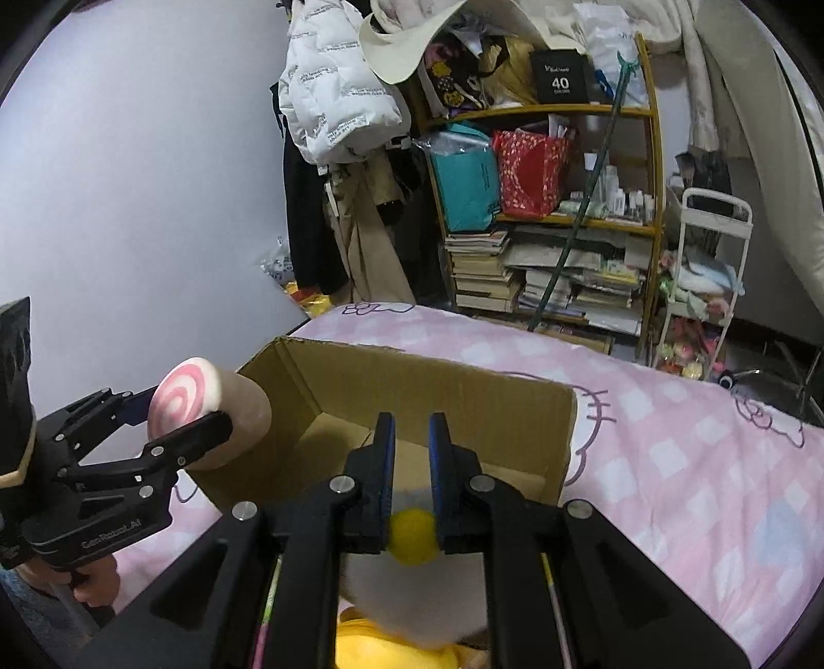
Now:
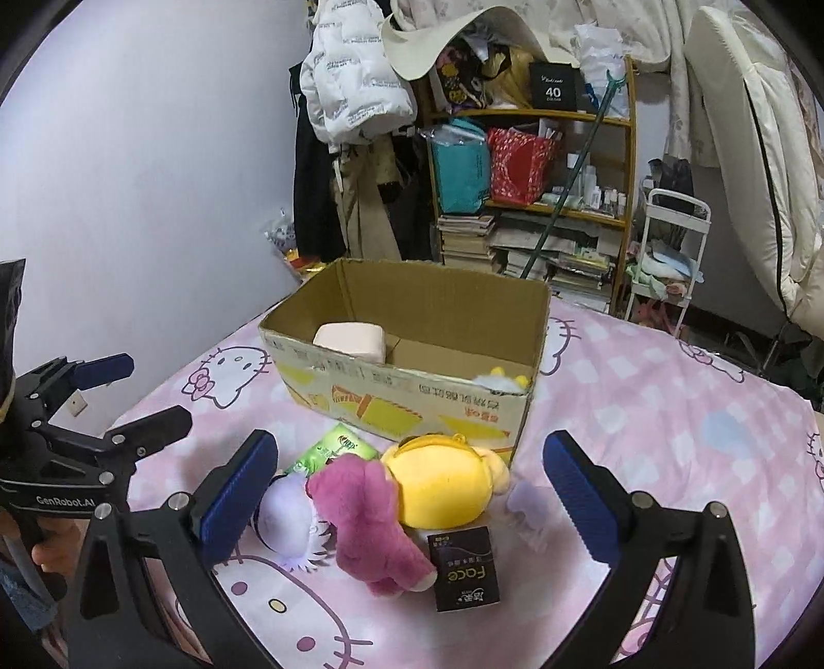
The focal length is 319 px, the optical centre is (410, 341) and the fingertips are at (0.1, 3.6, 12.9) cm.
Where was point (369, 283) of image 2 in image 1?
[326, 371]
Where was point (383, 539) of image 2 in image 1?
out of view
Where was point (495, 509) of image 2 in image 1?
out of view
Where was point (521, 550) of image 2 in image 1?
out of view
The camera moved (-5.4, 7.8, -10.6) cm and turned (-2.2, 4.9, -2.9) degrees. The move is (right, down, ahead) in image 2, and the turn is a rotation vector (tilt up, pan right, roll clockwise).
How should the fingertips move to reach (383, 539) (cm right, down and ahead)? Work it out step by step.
Match in image 1: out of view, so can't triangulate
Depth by eye: about 17.8 cm
Right of the camera: about -1.7 cm
Down from the camera: about 12.8 cm
Offset = (right, down, depth) - fingertips = (-1.7, 12.8, 17.8) - (0.1, 3.6, 12.9) = (-1.8, 9.2, 4.9) cm
Between the fingers? no
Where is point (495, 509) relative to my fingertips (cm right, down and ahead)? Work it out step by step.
Match in image 1: out of view, so can't triangulate
Depth by eye: about 22.5 cm
Right of the camera: about 6.9 cm
Down from the camera: about 13.6 cm
Offset = (right, down, depth) - fingertips = (6.9, 13.6, 22.5) - (0.1, 3.6, 12.9) = (6.8, 10.0, 9.6) cm
Between the fingers? no
